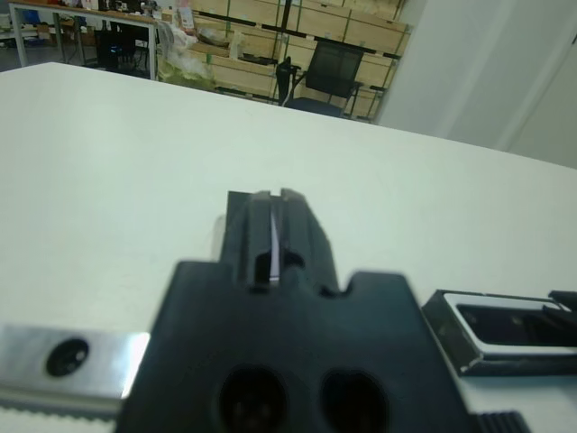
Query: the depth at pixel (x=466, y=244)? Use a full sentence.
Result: Relative to the camera, pixel (x=466, y=244) sits at a depth of 0.27 m.
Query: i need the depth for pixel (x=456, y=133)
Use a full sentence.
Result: The range from the camera to pixel (x=456, y=133) is 2.37 m.
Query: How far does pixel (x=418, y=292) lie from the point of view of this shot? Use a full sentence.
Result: The z-distance from the camera to pixel (x=418, y=292) is 0.20 m.
